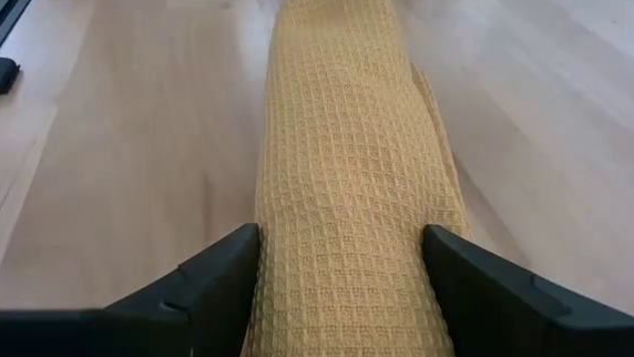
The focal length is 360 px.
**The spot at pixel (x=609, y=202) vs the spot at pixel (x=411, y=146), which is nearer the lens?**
The spot at pixel (x=411, y=146).

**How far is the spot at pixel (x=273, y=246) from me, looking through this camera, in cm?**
9.9 cm.

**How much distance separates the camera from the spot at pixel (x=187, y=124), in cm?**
16.8 cm.

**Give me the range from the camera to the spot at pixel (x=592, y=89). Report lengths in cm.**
21.7 cm.

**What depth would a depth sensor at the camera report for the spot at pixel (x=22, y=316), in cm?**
3.4 cm.

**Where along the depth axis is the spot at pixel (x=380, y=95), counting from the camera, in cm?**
13.5 cm.

